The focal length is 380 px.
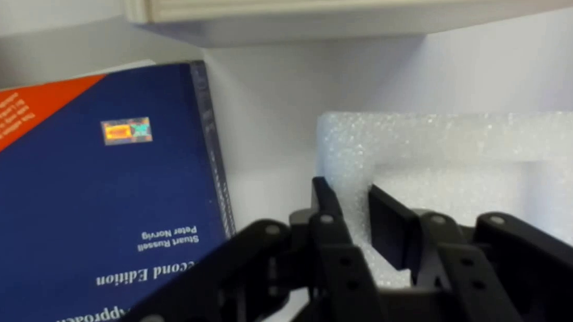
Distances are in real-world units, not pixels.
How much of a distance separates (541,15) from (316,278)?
23.0 centimetres

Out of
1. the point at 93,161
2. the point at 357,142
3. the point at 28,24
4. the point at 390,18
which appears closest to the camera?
the point at 390,18

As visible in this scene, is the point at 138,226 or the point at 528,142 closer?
the point at 528,142

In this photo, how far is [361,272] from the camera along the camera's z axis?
9.5 centimetres

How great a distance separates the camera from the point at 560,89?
0.249 metres

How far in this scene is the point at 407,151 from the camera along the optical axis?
0.546ft

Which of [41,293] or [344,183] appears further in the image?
[41,293]

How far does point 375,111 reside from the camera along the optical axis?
247 mm

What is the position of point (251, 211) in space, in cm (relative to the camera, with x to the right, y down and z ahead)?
(-2.4, 3.4, 25.6)

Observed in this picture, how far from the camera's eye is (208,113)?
212 mm

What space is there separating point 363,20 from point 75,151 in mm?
151

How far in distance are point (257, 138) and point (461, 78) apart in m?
0.135

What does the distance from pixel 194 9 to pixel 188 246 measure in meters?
0.150

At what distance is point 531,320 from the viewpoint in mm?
107

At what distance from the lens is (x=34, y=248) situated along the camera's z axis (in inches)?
7.89

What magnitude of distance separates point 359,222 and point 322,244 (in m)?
0.057

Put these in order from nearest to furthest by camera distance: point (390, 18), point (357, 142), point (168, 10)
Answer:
point (168, 10), point (390, 18), point (357, 142)

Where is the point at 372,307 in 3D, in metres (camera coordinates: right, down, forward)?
(0.018, 0.031, 0.081)

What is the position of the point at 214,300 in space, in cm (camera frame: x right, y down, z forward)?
(-1.7, 3.3, 9.0)

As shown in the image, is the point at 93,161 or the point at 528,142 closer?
the point at 528,142

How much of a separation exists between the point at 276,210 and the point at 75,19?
16.7cm

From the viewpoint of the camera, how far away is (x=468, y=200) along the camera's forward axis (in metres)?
0.177

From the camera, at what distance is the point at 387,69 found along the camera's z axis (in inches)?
9.50
